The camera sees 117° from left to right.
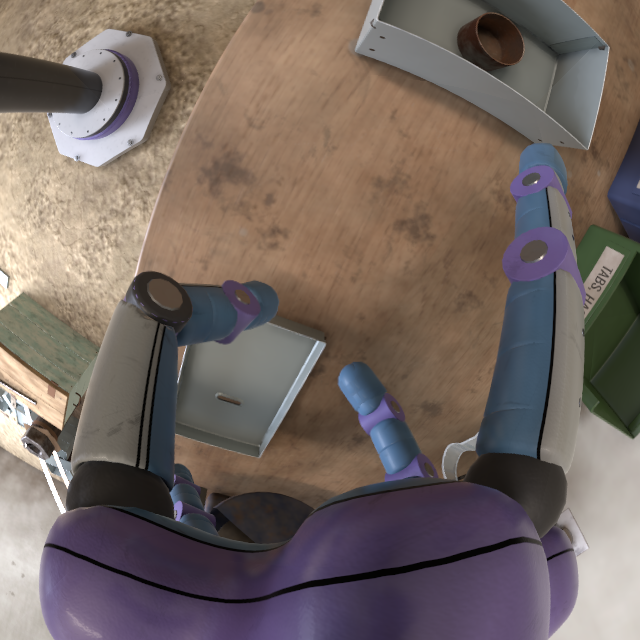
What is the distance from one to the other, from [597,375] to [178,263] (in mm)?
556

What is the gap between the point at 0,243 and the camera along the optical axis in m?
0.924

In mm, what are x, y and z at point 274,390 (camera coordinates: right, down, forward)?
(-44, 68, 296)

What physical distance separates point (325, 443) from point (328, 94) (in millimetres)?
341

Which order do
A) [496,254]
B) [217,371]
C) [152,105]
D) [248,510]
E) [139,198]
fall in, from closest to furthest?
1. [496,254]
2. [217,371]
3. [248,510]
4. [152,105]
5. [139,198]

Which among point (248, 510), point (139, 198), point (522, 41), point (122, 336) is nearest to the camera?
point (122, 336)

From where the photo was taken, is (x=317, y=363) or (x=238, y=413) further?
(x=238, y=413)

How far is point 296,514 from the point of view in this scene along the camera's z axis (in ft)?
1.067

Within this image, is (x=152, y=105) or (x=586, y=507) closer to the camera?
(x=586, y=507)

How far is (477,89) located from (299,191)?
0.471ft

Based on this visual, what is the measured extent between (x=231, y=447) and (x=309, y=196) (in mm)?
268

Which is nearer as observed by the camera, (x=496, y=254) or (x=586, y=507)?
(x=496, y=254)

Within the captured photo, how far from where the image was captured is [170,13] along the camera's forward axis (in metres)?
0.621

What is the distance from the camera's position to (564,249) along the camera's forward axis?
6.2cm

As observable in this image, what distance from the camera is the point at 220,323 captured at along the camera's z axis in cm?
11.0

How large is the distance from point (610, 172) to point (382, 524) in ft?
1.259

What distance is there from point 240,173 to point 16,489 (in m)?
3.381

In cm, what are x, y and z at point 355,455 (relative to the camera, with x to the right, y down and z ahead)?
(4.4, 16.8, 36.3)

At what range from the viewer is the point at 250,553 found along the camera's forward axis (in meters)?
0.043

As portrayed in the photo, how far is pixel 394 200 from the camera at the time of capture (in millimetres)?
215

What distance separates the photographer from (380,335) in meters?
0.274

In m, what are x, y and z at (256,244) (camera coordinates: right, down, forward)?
(-0.047, -0.056, 0.225)

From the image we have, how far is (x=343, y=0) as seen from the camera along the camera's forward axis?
0.135 m
